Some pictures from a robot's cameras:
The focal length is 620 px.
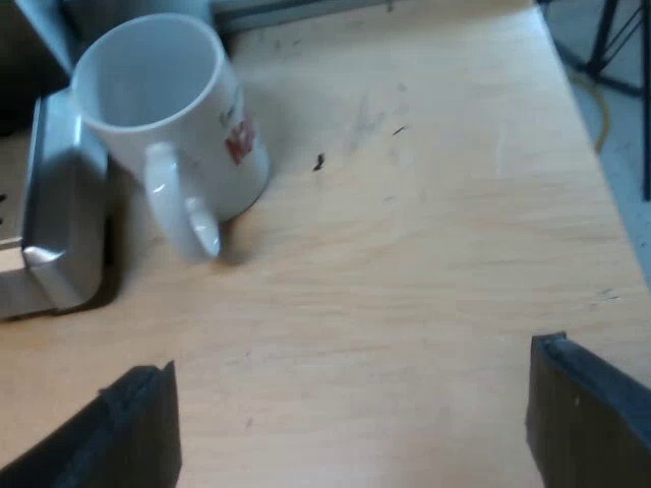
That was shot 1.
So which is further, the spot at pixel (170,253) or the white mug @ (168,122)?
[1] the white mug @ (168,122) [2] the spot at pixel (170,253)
2
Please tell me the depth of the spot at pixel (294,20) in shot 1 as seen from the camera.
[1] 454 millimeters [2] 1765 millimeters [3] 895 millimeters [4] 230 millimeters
1
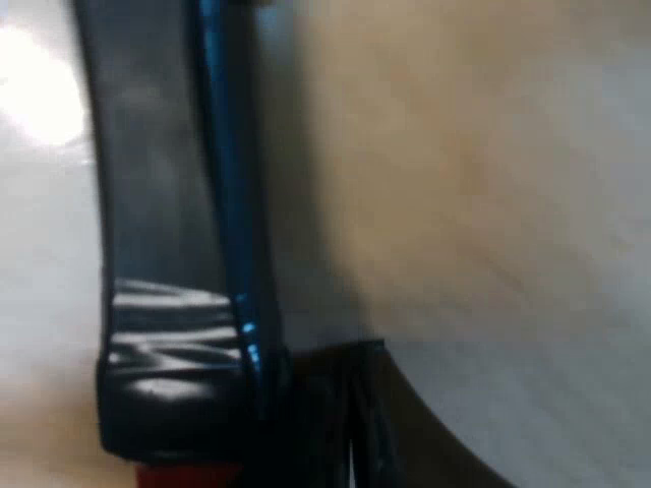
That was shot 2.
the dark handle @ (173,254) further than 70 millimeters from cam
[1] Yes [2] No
1
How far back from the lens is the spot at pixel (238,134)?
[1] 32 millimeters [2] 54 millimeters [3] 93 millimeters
3
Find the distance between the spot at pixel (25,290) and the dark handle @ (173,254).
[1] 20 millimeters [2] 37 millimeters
2
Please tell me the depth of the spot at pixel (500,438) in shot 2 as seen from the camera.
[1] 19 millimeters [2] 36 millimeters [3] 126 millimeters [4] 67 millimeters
3
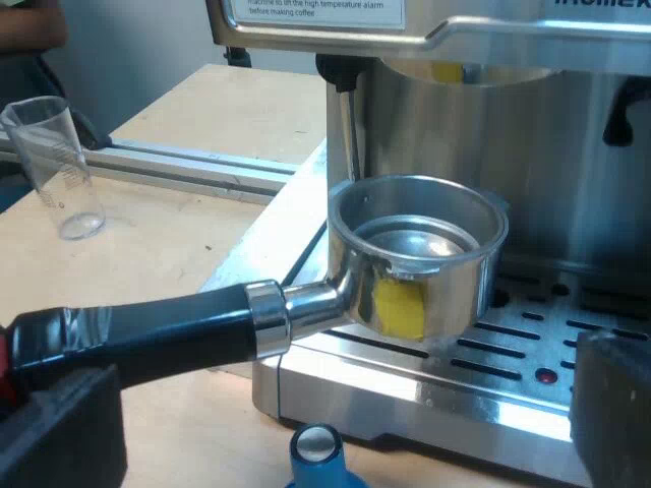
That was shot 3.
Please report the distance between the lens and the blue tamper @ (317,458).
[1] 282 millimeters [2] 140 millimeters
1
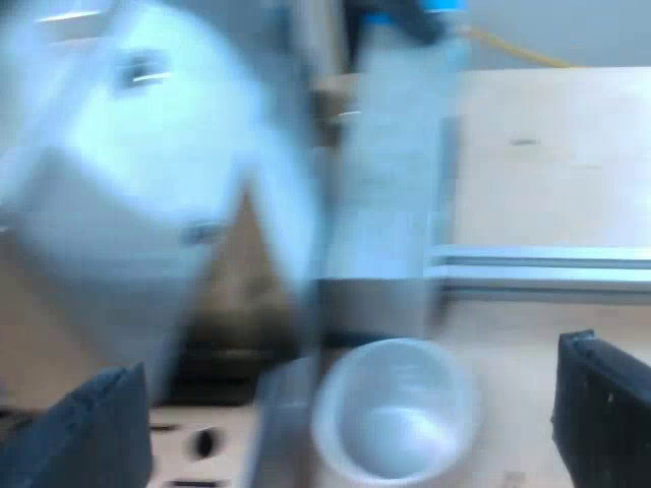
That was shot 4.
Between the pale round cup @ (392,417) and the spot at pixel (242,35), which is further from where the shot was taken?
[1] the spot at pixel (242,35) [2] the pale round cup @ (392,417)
2
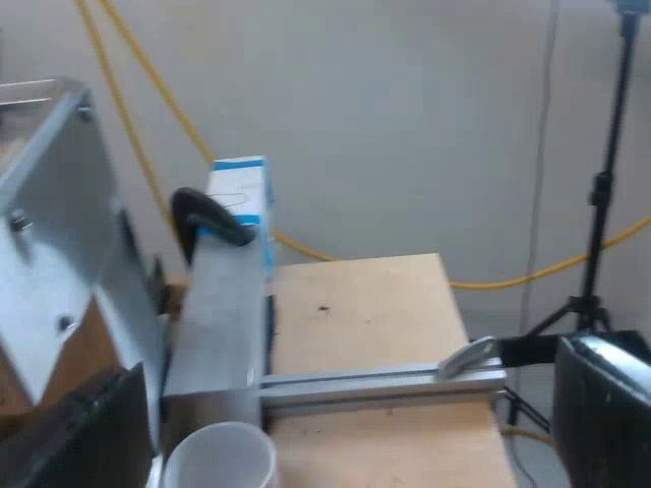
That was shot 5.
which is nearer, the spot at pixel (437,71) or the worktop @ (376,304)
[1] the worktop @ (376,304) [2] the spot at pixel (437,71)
1
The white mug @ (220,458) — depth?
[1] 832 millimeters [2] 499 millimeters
2
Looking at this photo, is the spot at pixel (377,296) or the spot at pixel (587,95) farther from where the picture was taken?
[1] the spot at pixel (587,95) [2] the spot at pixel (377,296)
1
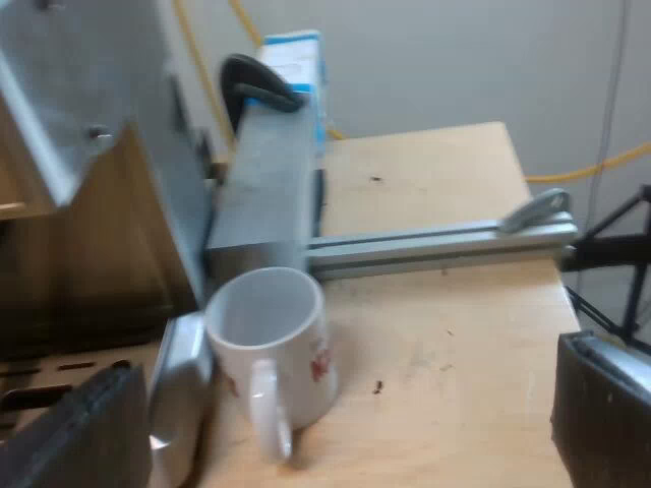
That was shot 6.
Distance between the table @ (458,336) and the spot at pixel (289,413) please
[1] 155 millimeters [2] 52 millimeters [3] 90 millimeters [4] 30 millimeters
1
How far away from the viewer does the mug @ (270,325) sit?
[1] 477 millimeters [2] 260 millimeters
1
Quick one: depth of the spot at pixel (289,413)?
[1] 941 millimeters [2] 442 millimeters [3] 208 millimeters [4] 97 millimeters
2
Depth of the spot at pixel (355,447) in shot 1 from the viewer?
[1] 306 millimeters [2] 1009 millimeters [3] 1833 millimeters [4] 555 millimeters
1
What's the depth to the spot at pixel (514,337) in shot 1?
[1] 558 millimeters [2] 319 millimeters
2
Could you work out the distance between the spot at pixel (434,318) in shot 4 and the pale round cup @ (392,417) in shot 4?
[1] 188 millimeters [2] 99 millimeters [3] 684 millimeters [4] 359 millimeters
2
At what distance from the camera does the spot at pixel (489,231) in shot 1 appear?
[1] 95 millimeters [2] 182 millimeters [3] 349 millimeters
3
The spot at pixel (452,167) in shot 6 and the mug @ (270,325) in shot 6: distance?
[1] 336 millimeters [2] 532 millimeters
1
